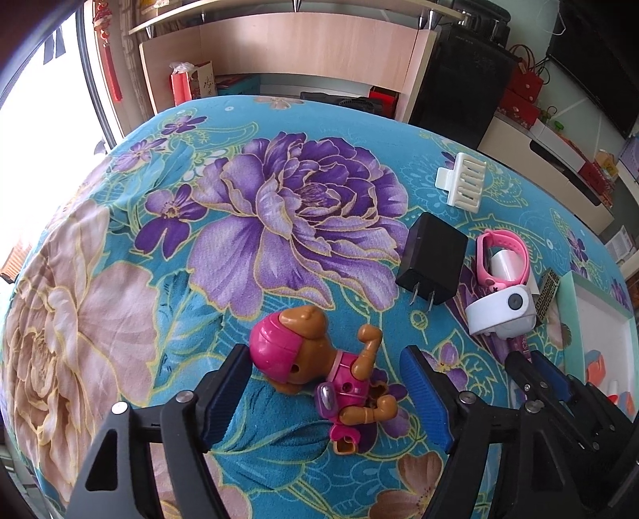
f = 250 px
What's the depth of the pink helmet at <291, 355> in this frame? Round it.
Answer: 10 centimeters
What's the depth of point <475, 181> in this frame? Round it.
Answer: 17 centimeters
What's the depth of point <412, 155> in this frame? Round it.
Answer: 24 centimeters
